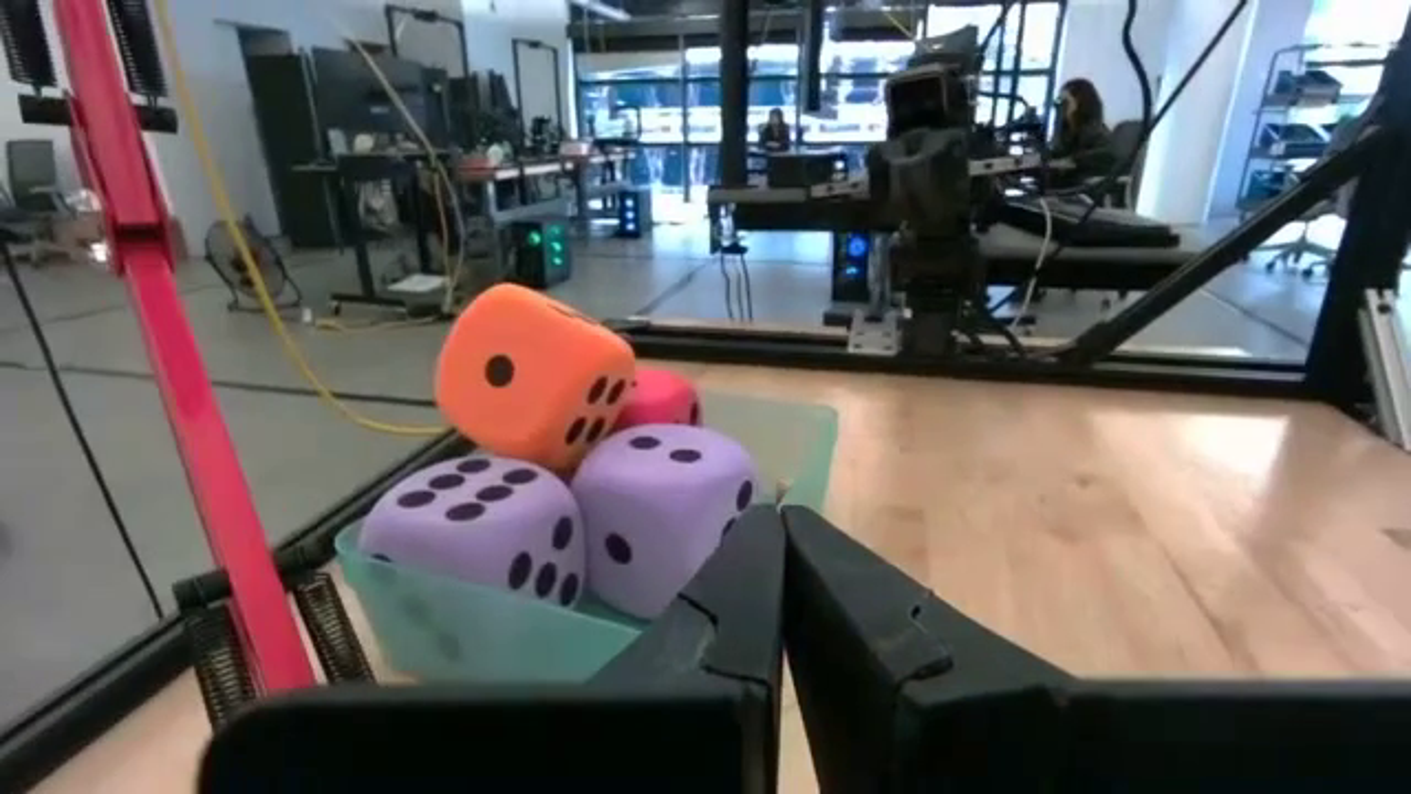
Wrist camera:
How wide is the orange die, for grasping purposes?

roughly 4.0 inches

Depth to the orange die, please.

The orange die sits about 14.1 inches away.

